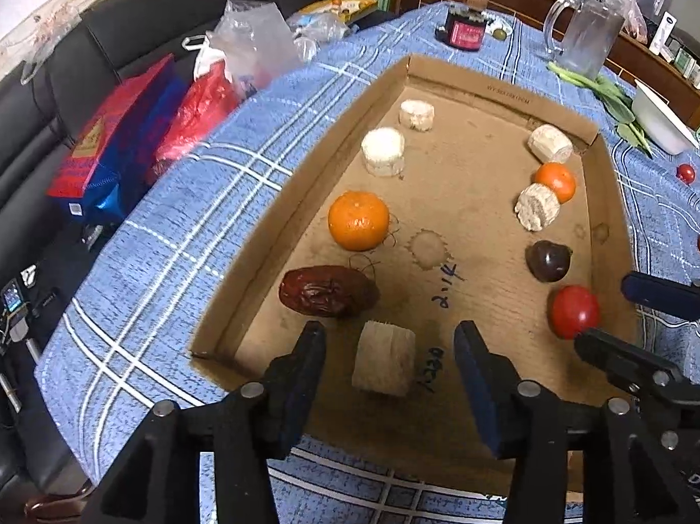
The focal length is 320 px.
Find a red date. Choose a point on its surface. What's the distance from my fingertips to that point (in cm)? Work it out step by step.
Where the fingertips would meet: pixel (390, 327), depth ≈ 13.1 cm
Red date: pixel (324, 291), depth ≈ 14.0 cm
Forward = object depth − fingertip depth = 14.0 − 13.1 = 0.9 cm
Right of the fingertips ≈ -3.0 cm
Down from the fingertips ≈ -1.4 cm
Straight-line distance = √(forward² + right² + down²) = √(0.9² + (-3.0)² + (-1.4)²) = 3.4 cm
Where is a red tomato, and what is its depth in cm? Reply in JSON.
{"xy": [574, 310], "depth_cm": 15.0}
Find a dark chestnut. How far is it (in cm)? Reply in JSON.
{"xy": [548, 260], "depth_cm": 17.1}
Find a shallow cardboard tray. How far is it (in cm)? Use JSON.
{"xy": [494, 90], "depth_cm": 26.0}
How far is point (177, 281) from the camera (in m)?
0.147
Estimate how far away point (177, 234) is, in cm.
15.9
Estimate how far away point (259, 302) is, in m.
0.153
